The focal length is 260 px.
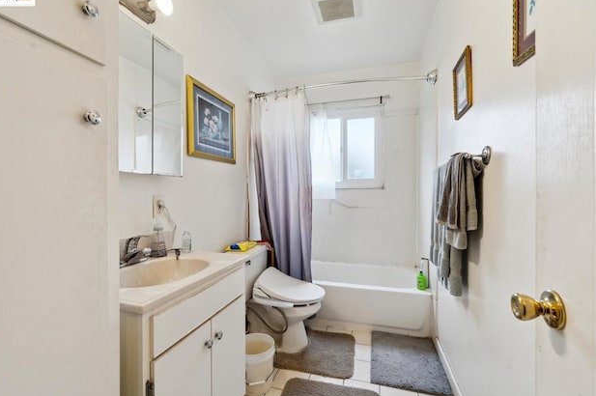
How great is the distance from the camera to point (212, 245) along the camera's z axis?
1.77 metres

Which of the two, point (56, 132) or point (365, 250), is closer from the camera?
point (56, 132)

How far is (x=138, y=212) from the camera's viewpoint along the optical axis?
49.1 inches

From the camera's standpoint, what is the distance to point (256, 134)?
2242 mm

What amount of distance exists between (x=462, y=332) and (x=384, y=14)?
83.9 inches

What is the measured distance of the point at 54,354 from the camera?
0.51 meters

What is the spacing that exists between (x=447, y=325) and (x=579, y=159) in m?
1.60

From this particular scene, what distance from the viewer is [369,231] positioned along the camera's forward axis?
286 cm

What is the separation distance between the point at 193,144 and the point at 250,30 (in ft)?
3.88

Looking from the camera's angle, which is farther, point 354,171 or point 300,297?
point 354,171

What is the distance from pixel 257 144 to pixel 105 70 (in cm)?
162

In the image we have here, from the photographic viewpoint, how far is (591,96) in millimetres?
390

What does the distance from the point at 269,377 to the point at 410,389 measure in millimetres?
841

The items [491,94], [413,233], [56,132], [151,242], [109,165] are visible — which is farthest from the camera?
[413,233]

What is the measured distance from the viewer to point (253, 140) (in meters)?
2.23

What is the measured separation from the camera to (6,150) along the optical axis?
44 centimetres

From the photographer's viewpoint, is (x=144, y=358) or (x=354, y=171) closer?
(x=144, y=358)

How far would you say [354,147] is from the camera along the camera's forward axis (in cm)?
290

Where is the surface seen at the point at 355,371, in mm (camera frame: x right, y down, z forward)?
(379, 1133, 1729)

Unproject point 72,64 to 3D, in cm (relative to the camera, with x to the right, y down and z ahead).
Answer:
(-47, -28, 54)

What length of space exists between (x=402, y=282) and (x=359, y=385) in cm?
130

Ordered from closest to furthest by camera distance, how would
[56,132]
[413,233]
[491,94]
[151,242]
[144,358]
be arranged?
[56,132] < [144,358] < [491,94] < [151,242] < [413,233]

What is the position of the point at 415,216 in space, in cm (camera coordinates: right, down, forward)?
(122, 19, 272)
